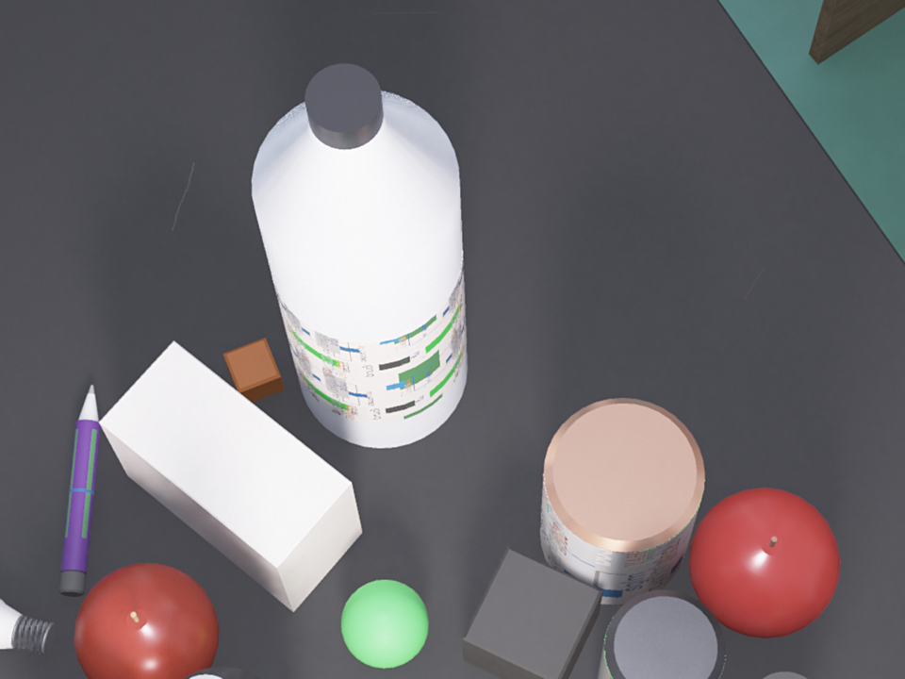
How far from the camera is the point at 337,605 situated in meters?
1.117

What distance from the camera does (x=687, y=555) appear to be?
44.18 inches

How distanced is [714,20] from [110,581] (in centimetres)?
45.3

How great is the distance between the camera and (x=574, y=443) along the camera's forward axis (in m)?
1.029

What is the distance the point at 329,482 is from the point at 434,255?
6.08 inches

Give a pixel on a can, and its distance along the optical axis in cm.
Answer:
(620, 497), 101.9 cm

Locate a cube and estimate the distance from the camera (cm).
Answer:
[531, 621], 106.1 cm

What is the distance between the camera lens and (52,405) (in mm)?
1157

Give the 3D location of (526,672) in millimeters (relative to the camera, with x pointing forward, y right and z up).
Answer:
(1060, 35, -158)

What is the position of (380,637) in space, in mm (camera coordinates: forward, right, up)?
(1070, -35, -143)

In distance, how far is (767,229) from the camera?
1183 millimetres

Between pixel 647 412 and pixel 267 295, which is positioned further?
pixel 267 295

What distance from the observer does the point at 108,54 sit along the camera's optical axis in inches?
48.35

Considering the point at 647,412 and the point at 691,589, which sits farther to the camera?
the point at 691,589

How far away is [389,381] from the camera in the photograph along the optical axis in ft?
3.450

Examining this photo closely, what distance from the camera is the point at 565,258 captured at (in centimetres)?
118.0

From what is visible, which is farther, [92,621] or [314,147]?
[92,621]

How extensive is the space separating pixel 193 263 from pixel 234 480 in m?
0.176

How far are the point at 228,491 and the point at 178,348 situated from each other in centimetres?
7.7
